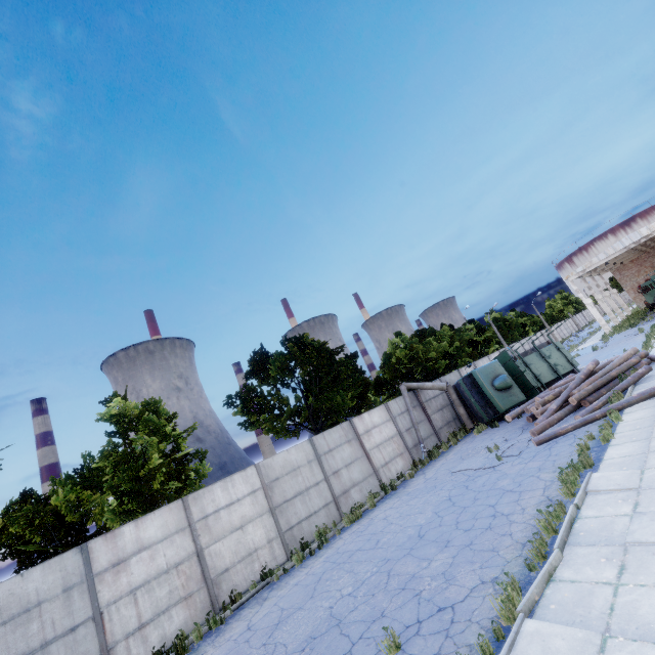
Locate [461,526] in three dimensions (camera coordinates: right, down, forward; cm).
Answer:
(361, 538, 884)

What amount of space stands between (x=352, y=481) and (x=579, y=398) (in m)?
10.7

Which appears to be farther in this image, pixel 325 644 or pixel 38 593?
pixel 38 593

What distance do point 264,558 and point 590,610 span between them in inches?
418

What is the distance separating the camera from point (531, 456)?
11508mm

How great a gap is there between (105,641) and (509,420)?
1680 cm

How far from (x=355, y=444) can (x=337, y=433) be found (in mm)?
1190

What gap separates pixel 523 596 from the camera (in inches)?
214

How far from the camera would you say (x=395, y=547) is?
945 centimetres

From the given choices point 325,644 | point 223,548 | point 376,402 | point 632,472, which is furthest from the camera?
point 376,402

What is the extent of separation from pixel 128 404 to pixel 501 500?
14.4 metres

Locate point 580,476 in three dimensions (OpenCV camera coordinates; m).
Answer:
(6.60, 3.88, 8.53)

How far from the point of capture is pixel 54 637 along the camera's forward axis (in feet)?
28.2

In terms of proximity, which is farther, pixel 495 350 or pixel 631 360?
pixel 495 350

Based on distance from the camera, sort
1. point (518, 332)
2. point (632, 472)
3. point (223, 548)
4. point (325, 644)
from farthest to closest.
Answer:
point (518, 332) → point (223, 548) → point (632, 472) → point (325, 644)

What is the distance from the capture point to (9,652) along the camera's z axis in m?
8.10

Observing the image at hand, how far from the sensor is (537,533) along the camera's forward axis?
6.43 meters

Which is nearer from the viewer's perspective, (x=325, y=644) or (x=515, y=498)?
(x=325, y=644)

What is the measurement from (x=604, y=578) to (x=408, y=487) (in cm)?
1028

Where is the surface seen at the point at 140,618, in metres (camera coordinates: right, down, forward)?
(-5.48, 8.55, 9.62)

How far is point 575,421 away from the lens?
12.1 meters

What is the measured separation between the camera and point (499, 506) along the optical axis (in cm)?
898

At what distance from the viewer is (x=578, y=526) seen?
6559mm
